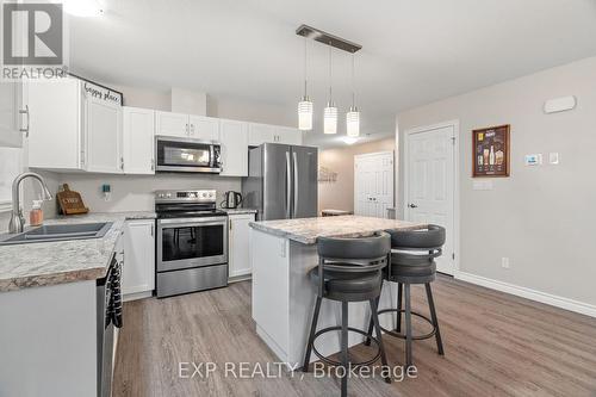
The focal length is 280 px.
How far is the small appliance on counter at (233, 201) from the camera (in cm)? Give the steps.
Edges: (221, 201), (242, 201)
Real size ≈ 30.6 cm
Size in pixels = 242 - 221 = 21 px
Depth = focal length · real size / size in pixels = 280 · 30.6 / 21 = 408.0 cm
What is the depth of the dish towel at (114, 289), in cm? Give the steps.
Edges: (115, 258), (114, 326)
Real size ≈ 33.3 cm
Size in pixels = √((115 - 114)² + (326 - 258)²) = 68 px
Depth = focal length · real size / size in pixels = 280 · 33.3 / 68 = 137.1 cm
